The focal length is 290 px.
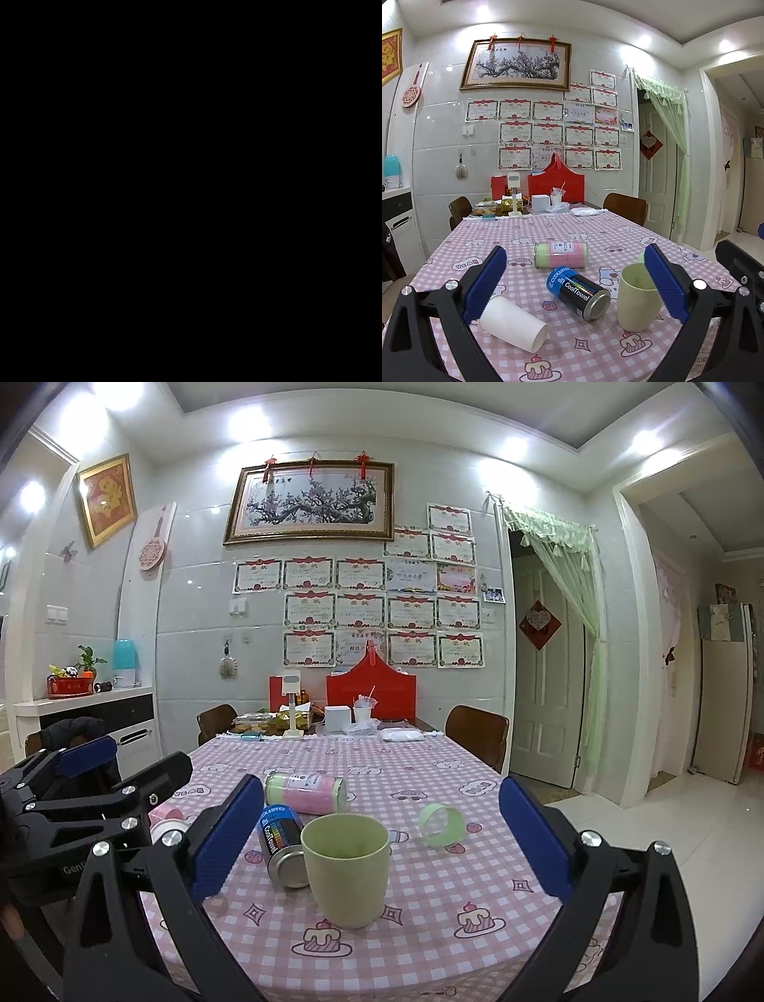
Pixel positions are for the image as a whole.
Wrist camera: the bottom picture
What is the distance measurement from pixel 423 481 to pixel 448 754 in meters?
1.670

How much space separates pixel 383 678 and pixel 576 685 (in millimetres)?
1672

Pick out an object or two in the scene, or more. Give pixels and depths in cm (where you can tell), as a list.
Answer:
- green tape ring (442,825)
- pale green cup (347,869): 20.5 cm

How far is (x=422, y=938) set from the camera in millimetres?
209

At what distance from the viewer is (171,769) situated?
11.9cm

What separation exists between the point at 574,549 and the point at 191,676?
267.3cm

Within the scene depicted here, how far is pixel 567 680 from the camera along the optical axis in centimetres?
203.9

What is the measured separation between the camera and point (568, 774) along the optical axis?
6.666ft

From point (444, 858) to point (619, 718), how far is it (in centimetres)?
215.3

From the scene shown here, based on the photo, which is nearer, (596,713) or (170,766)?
(170,766)

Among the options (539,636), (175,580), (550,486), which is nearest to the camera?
(175,580)

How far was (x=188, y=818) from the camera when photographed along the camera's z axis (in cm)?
39.6

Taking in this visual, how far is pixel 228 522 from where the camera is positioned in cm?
136.0

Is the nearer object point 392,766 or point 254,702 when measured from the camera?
point 392,766

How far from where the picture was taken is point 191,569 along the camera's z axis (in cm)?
137.2

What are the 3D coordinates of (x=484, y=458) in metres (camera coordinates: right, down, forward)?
(0.763, -1.724, 1.527)

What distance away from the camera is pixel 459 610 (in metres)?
1.588

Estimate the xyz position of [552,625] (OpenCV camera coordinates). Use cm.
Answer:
(144.7, -57.8, 210.9)
